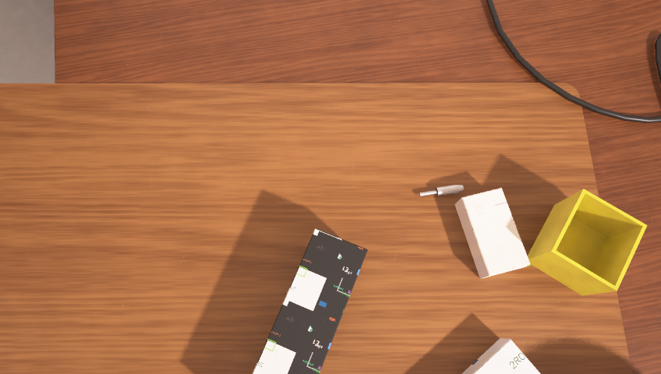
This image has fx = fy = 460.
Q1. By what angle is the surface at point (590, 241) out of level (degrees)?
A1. 0°

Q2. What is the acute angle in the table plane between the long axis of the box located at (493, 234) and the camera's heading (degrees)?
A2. 16°

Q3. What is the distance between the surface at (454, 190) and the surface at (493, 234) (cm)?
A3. 5.8 cm

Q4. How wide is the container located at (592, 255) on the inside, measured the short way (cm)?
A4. 5.4 cm

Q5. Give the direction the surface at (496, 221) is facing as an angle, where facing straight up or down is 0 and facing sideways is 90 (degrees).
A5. 0°

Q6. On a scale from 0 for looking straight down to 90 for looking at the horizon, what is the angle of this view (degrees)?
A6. 17°

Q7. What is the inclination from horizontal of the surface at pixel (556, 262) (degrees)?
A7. 90°

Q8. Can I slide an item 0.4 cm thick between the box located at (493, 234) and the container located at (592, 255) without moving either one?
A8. yes

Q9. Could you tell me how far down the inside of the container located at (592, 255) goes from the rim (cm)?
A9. 5.2 cm

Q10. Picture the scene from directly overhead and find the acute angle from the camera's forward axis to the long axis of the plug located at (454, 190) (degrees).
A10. 79°

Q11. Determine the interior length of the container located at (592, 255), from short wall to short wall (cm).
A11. 6.1 cm

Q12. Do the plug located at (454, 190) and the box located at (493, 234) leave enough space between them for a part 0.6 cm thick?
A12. yes

